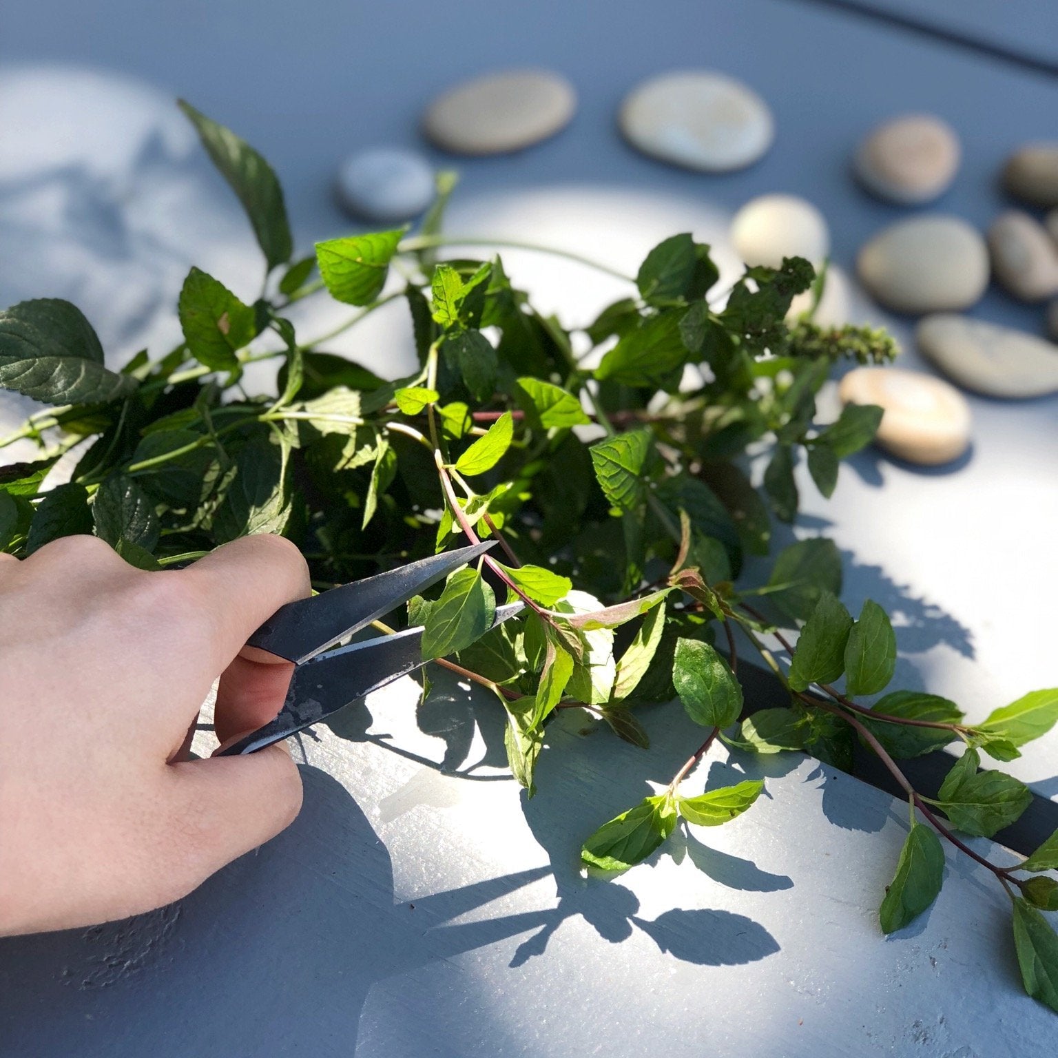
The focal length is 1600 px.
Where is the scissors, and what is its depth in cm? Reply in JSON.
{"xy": [355, 659], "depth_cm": 40.8}
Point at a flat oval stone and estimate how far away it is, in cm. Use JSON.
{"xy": [697, 120], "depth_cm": 66.4}
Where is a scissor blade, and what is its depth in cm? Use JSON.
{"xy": [345, 680], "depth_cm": 40.9}
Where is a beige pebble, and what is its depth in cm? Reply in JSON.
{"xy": [501, 112], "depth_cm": 66.0}
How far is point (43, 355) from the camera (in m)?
0.42
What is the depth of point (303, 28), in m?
0.69
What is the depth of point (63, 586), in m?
0.37
